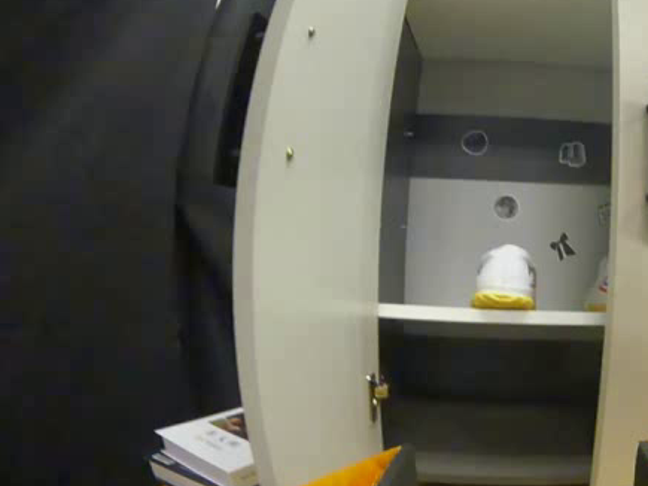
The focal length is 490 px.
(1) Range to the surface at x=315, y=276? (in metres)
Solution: approx. 0.34 metres
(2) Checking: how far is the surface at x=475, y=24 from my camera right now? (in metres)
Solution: approx. 0.56 metres
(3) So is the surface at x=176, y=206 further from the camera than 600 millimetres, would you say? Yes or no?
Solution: yes
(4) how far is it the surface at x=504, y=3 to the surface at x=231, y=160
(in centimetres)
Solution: approx. 42 centimetres
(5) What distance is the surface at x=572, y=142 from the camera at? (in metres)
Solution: approx. 0.62 metres
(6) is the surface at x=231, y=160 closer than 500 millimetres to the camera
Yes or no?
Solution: yes
